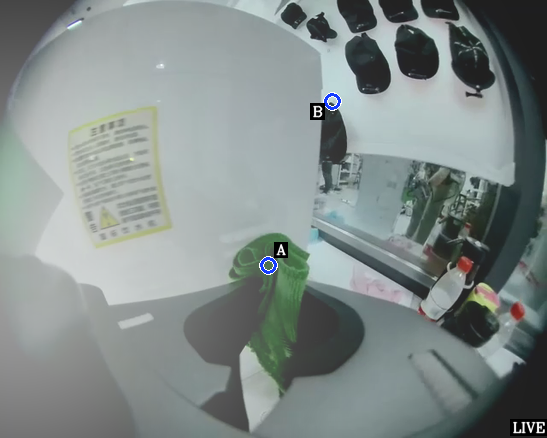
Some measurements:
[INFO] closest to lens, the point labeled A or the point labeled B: point labeled A
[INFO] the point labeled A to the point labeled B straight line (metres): 0.669
